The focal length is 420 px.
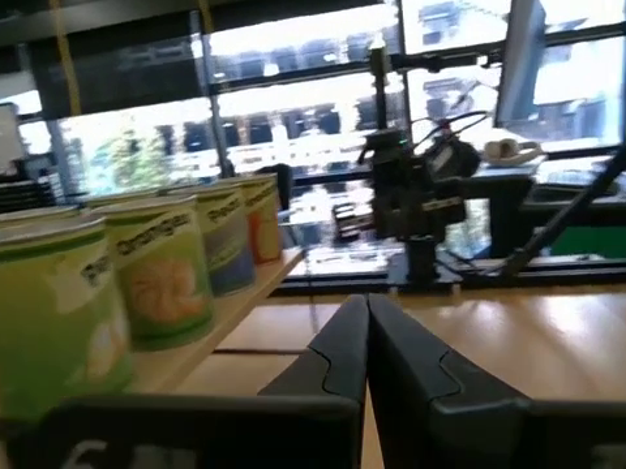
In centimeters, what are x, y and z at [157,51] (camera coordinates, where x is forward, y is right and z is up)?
(353.6, -129.6, 152.3)

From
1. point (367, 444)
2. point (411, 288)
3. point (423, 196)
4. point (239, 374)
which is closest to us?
point (367, 444)

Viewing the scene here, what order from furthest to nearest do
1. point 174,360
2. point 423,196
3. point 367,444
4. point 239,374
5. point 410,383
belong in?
point 423,196, point 239,374, point 367,444, point 174,360, point 410,383

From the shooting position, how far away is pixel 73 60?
3654 millimetres

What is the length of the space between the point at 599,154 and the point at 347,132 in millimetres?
1924

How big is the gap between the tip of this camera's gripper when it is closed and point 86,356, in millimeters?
165

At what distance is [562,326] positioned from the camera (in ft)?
1.836

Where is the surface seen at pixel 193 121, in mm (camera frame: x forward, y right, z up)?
(3586, -1005, 950)

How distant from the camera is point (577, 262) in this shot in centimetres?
75.3

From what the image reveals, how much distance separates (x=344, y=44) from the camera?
3.310 metres

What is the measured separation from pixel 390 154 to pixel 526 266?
0.362 metres

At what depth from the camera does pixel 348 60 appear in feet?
10.898

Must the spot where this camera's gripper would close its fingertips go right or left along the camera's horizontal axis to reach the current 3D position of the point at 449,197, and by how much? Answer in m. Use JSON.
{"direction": "right", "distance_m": 0.178}

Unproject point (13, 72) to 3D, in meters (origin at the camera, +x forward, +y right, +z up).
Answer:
(3.514, -2.466, 1.337)

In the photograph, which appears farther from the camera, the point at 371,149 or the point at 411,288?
the point at 411,288

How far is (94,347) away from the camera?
0.212m

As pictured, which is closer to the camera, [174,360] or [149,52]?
[174,360]

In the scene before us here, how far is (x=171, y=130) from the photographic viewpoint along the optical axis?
3.623 meters

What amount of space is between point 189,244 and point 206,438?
27.1cm

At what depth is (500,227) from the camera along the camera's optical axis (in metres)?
1.132

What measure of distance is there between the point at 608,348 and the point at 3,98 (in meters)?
4.437

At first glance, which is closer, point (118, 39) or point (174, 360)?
point (174, 360)

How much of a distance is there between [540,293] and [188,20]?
361.3cm

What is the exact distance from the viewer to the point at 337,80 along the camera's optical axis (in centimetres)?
335.8

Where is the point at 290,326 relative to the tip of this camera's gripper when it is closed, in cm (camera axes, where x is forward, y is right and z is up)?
(57.1, -4.9, -12.8)

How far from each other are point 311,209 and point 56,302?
3.236 meters

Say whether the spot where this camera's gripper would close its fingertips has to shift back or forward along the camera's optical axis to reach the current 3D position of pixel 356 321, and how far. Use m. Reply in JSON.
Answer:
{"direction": "back", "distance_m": 0.023}
